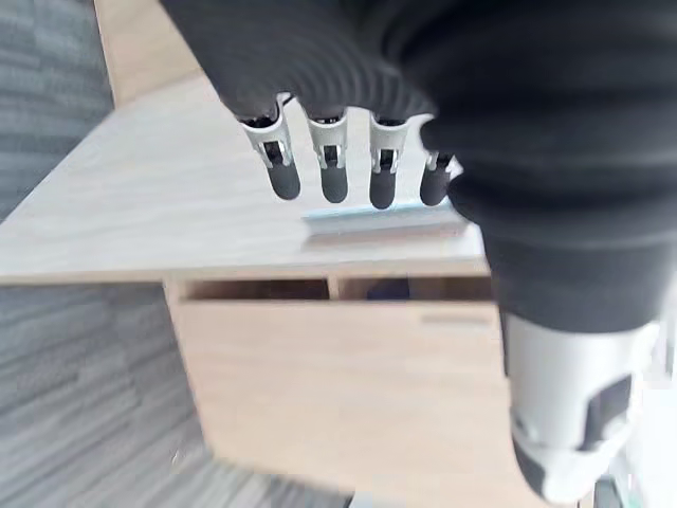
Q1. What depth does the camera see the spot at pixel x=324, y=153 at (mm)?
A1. 171 millimetres

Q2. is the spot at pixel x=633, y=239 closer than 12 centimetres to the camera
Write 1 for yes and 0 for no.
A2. 1

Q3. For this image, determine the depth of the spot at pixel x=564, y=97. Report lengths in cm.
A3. 4.5 centimetres

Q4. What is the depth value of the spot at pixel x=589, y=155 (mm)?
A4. 47 millimetres

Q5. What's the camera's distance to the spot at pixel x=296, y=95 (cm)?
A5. 8.5 centimetres

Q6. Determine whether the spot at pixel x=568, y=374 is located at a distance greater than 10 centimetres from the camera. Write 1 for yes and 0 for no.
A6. 0

